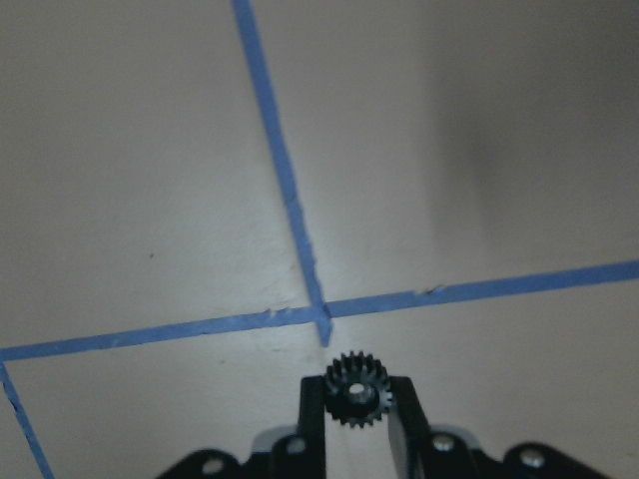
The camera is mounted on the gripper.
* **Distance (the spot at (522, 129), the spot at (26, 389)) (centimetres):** 35.4
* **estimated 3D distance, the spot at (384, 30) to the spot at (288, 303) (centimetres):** 15.1
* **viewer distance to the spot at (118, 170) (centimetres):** 25.8
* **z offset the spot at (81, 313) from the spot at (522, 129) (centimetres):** 7.6
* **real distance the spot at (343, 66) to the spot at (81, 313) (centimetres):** 22.0
